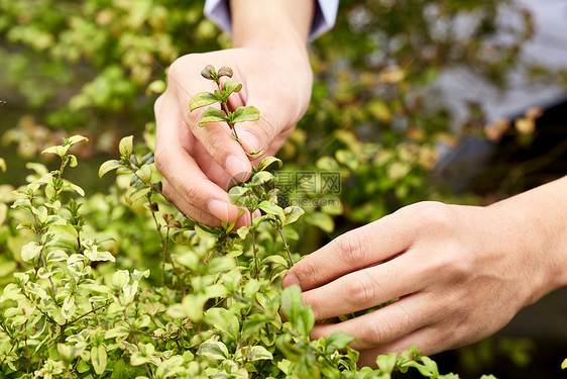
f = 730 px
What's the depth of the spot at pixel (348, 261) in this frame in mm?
461 mm

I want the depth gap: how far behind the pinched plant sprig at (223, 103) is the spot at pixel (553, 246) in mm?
69 mm

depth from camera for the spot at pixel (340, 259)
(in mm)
460 mm

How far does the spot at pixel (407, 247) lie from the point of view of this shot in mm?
466 mm

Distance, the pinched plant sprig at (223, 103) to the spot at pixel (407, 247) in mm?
148 mm

